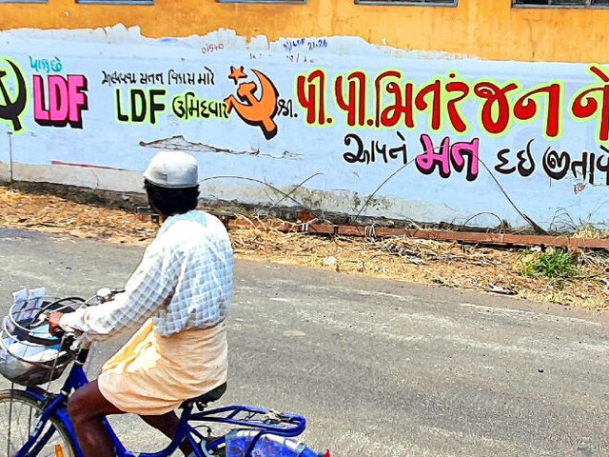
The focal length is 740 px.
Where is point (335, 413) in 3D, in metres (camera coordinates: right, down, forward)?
(0.19, 1.14, 4.57)

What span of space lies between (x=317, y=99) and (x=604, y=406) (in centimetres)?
635

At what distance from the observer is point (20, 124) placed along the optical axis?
12.0 metres

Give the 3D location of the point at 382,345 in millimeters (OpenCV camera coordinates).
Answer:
(613, 921, 5843)

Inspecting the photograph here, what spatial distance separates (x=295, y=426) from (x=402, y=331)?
3.38 metres

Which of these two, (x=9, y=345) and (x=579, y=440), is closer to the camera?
(x=9, y=345)

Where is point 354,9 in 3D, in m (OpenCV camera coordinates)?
(0.66, -2.91, 9.82)

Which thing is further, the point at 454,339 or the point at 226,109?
the point at 226,109

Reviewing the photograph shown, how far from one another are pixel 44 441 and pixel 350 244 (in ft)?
21.4

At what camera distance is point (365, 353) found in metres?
5.62

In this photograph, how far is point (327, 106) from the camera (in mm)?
10152

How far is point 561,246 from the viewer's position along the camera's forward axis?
8.88 m

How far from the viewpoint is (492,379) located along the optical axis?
207 inches

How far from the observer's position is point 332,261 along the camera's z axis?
28.5 feet

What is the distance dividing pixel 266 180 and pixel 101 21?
11.5 ft

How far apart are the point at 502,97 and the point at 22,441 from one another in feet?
25.0

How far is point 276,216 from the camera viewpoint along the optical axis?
10473mm

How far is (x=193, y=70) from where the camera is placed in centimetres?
1076

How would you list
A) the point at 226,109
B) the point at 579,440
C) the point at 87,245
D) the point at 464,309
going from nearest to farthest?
the point at 579,440 < the point at 464,309 < the point at 87,245 < the point at 226,109

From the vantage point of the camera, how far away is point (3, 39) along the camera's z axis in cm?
1182

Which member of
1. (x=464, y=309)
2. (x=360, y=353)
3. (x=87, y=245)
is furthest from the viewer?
(x=87, y=245)

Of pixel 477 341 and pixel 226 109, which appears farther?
pixel 226 109

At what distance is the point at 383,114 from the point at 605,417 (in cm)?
596
